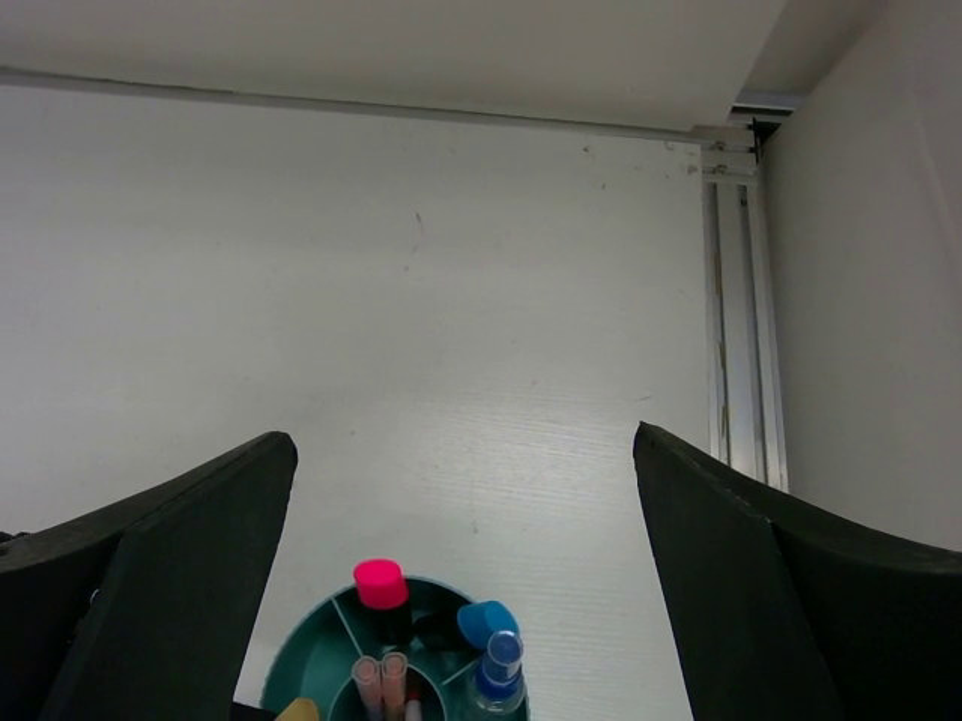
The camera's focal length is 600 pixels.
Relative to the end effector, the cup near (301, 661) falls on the left.
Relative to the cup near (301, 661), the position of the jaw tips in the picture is higher.
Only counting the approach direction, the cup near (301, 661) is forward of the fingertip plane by 1.2 centimeters.
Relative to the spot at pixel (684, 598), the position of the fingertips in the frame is higher.
